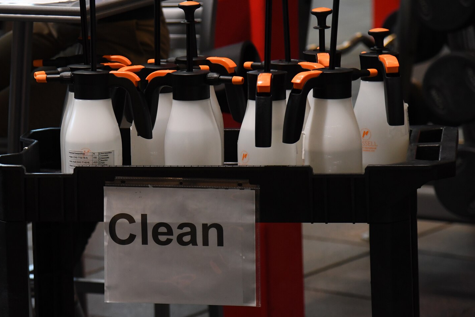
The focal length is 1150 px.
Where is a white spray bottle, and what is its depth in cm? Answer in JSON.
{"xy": [381, 107], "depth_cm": 204.2}
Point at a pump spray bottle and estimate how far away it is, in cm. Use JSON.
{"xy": [326, 109], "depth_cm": 195.7}
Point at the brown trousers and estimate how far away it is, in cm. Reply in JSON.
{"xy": [41, 95], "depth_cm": 303.2}
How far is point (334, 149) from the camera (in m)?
1.945
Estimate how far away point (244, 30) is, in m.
3.573
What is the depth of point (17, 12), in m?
2.319
